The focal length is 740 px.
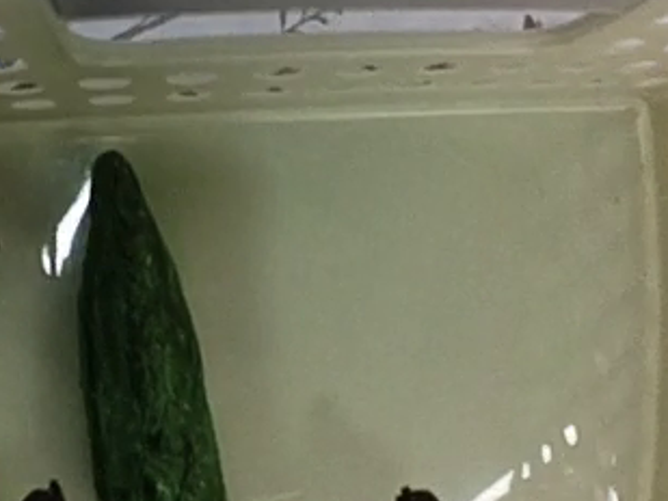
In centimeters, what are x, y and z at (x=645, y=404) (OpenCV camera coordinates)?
(8.4, 4.3, 18.5)

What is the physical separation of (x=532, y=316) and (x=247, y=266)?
0.229 feet

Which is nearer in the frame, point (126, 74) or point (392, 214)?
point (126, 74)

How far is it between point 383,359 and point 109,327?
0.063 metres

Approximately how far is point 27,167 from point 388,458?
10.4 centimetres

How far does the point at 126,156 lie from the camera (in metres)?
0.149

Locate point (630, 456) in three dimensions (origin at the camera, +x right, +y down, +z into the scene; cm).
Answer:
(8.0, 5.7, 18.5)

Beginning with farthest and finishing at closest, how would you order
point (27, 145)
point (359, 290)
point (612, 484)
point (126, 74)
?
point (612, 484), point (359, 290), point (27, 145), point (126, 74)

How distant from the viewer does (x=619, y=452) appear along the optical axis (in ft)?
0.604

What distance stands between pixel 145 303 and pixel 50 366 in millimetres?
34

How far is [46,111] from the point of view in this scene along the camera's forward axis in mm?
134

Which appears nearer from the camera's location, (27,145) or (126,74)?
(126,74)

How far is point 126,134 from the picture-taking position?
0.149 metres

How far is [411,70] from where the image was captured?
0.131m

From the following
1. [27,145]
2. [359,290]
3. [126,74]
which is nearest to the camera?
[126,74]

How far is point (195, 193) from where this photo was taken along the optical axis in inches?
6.05

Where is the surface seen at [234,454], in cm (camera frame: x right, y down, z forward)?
(-2.1, 4.6, 16.0)

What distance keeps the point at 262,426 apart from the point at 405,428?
0.033 metres

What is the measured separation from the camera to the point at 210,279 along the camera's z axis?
15.6 centimetres

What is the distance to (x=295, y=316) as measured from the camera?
0.528 ft

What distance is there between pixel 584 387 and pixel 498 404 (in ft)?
0.080

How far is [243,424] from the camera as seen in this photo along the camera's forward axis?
16.0cm

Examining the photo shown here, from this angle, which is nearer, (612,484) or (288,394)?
(288,394)
